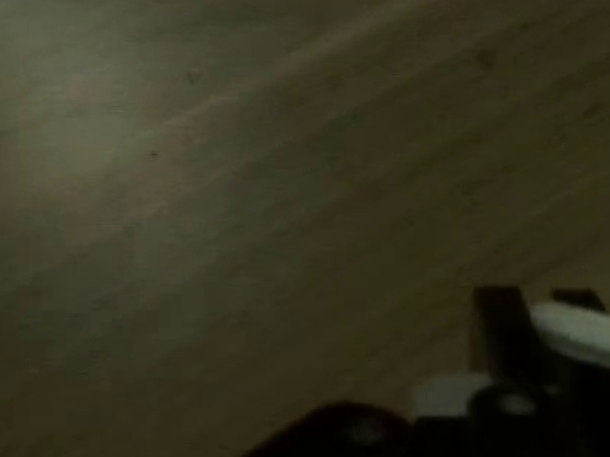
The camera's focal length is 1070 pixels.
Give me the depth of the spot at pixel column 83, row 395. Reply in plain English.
The spot at pixel column 83, row 395 is at a depth of 9.0 in.
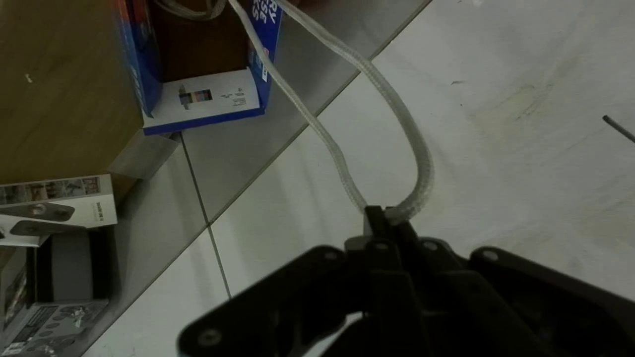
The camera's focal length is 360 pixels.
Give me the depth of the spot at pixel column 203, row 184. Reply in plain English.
The spot at pixel column 203, row 184 is at a depth of 28.6 in.
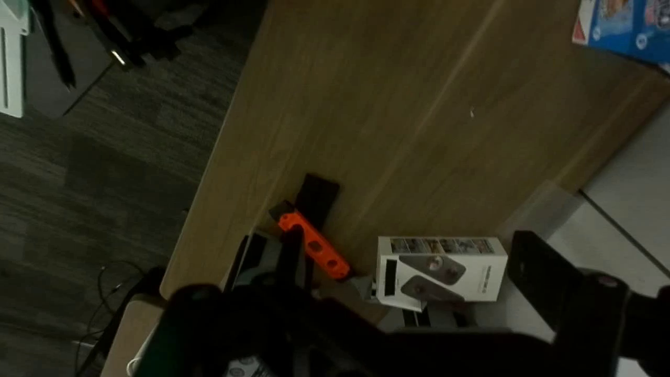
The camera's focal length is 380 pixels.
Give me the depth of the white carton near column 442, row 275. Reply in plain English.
The white carton near column 442, row 275 is at a depth of 28.7 in.
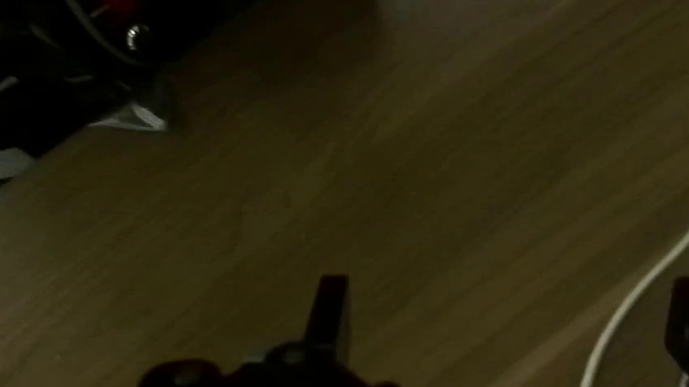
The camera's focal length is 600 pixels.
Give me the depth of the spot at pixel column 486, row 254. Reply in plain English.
The spot at pixel column 486, row 254 is at a depth of 15.0 in.
